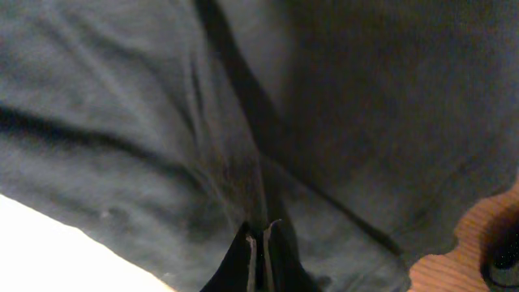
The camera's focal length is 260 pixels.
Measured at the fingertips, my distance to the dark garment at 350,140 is 69 millimeters.
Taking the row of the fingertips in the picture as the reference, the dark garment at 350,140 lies above it.
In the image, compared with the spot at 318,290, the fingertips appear higher.
